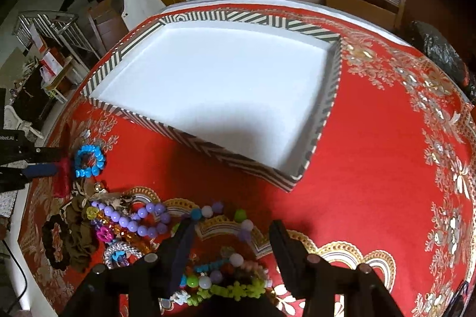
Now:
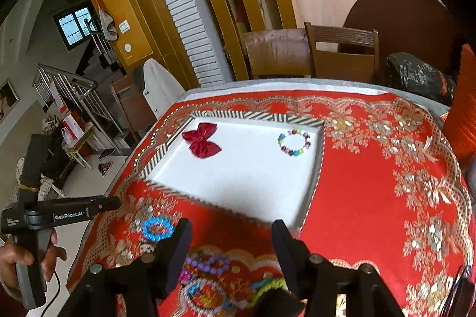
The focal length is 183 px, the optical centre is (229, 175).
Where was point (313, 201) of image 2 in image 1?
[322, 135]
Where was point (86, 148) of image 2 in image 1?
[65, 84]
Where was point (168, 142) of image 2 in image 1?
[124, 50]
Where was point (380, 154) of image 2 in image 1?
[407, 103]
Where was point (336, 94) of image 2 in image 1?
[352, 25]
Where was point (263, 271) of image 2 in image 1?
[220, 242]
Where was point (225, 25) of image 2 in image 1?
out of view
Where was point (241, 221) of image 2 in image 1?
[194, 151]
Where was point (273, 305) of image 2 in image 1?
[228, 313]
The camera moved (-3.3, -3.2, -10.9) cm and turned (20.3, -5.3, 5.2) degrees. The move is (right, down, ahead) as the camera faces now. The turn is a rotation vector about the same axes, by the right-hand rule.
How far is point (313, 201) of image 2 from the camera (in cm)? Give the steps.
In image 1: (322, 135)
Lens distortion: too large to triangulate
Estimated depth ≈ 25.9 cm
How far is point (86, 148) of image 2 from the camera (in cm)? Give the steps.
In image 1: (65, 84)
Lens distortion: too large to triangulate
Estimated depth ≈ 244.8 cm
